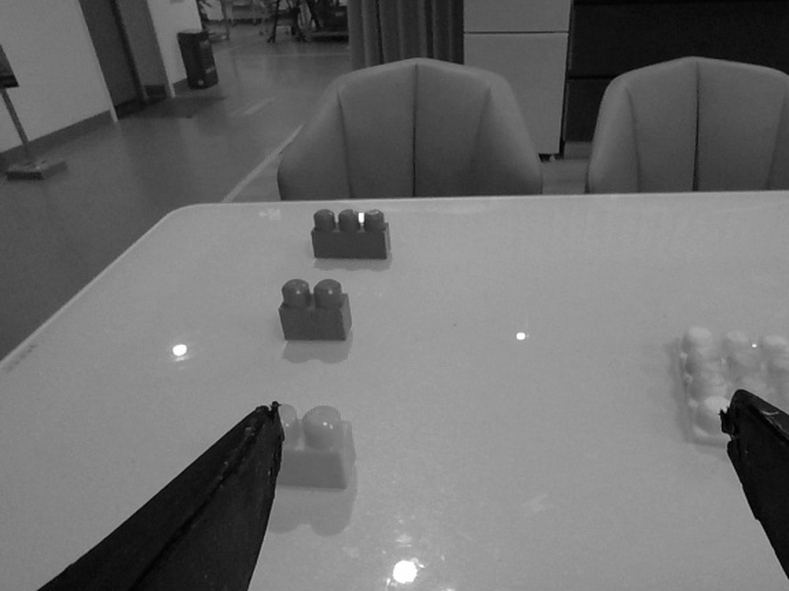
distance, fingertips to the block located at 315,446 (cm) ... 30.4
